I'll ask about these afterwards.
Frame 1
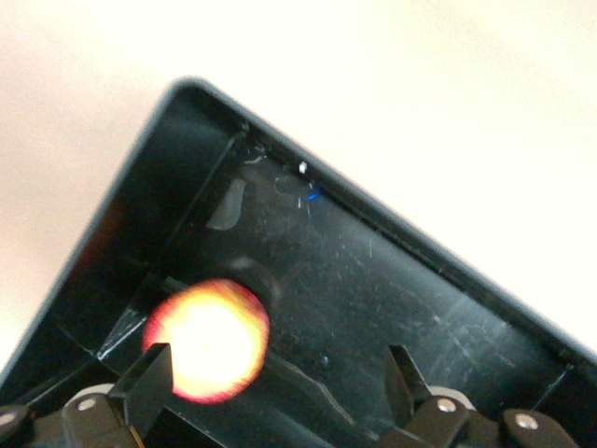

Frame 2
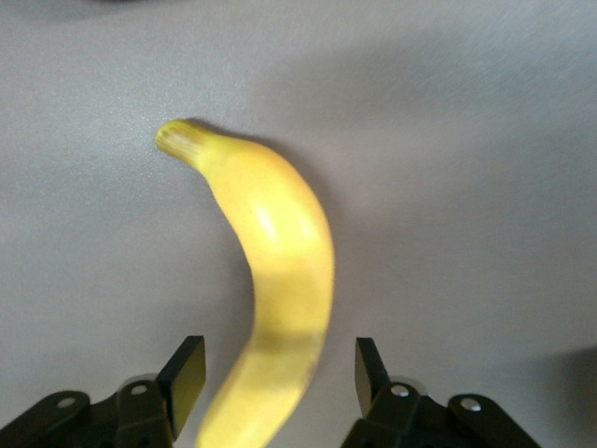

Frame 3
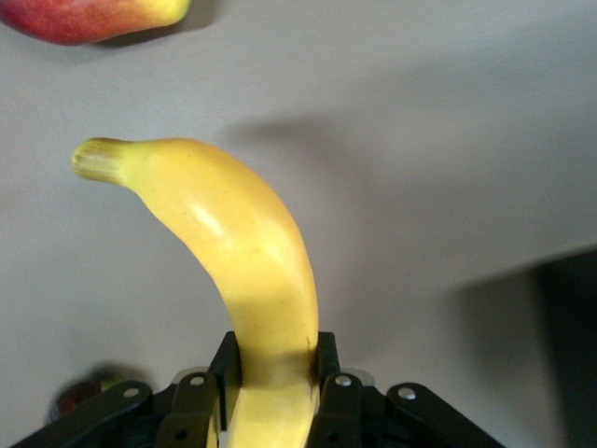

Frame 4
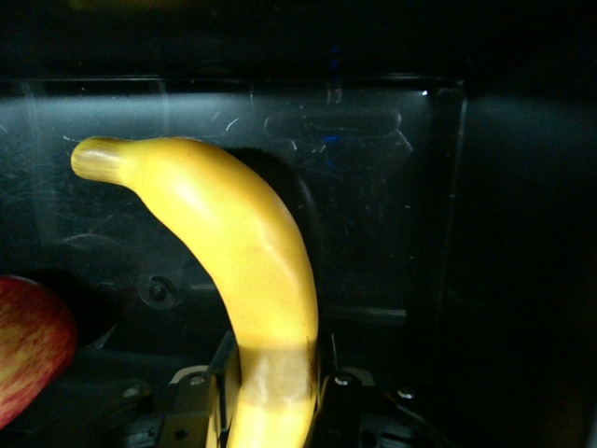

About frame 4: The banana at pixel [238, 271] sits 5.1 inches from the camera.
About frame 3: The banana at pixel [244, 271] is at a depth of 5.0 inches.
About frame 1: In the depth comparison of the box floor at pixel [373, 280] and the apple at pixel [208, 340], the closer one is the apple.
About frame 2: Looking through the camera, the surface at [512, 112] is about 6.4 inches away.
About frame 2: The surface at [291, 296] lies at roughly 6.1 inches from the camera.
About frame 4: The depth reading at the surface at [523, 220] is 4.4 inches.
